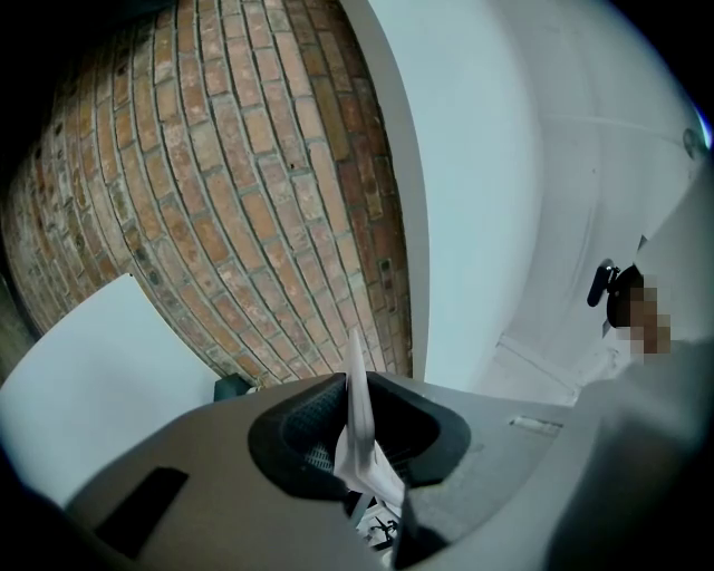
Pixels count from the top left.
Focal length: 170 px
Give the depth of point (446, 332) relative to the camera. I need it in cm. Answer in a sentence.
Point (446, 332) sits 67.6 cm from the camera.
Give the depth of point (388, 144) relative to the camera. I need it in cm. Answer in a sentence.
Point (388, 144) sits 39.2 cm from the camera.
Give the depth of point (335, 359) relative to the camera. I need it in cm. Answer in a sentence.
Point (335, 359) sits 62.2 cm from the camera.
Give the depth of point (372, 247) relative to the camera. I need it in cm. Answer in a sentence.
Point (372, 247) sits 51.2 cm from the camera.
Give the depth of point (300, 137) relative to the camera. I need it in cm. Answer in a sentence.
Point (300, 137) sits 30.9 cm from the camera.
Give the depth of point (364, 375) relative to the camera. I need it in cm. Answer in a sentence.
Point (364, 375) sits 9.8 cm from the camera.
